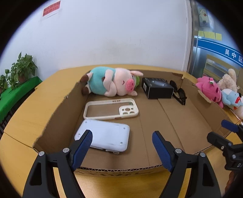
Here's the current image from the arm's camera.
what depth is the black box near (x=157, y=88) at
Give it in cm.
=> 30.6 centimetres.
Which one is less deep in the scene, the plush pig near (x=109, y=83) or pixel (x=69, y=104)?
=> Pixel (x=69, y=104).
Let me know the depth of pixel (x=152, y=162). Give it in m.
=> 0.151 metres.
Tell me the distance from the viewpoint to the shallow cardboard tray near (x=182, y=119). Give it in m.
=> 0.245 metres.
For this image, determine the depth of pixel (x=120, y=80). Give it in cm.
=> 29.1 centimetres.
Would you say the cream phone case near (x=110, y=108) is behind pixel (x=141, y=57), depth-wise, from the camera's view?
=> Nope.
